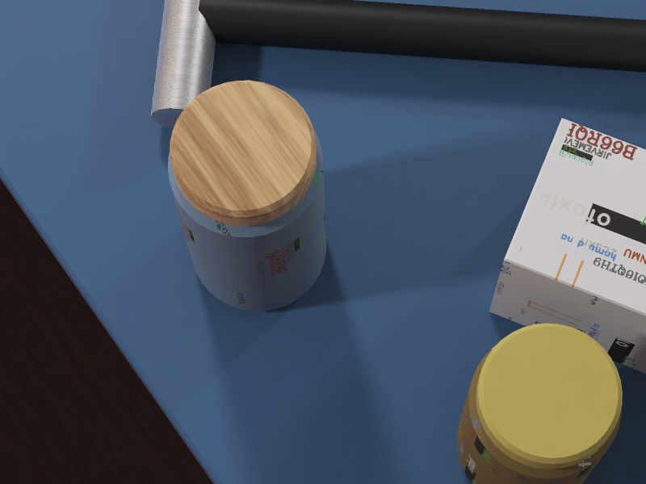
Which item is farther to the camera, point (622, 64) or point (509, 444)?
point (622, 64)

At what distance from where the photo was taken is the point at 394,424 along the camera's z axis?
2.571 feet

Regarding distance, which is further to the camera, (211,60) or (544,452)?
(211,60)

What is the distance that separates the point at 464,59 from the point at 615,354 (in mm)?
162

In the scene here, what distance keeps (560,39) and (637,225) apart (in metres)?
0.128

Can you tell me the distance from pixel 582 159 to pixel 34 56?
0.924 ft

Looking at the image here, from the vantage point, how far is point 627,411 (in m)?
0.784

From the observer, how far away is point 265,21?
82.2 cm

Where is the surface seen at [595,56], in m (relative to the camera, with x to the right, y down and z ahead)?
(0.130, -0.089, 0.818)

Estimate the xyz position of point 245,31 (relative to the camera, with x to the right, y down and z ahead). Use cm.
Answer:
(-3.7, -10.2, 82.4)

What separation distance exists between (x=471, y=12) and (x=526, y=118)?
5.8cm

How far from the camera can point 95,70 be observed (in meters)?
0.841

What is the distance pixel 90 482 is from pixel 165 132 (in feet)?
2.205

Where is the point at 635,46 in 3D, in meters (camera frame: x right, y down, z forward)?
(0.149, -0.093, 0.815)

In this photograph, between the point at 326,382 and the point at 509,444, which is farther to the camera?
the point at 326,382

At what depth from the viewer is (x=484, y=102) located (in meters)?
0.833

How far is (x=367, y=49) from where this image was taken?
0.827 m

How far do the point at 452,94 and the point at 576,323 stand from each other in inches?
5.48

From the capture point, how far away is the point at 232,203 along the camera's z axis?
26.57 inches

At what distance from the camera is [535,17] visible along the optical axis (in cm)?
82.1

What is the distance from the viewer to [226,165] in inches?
26.77
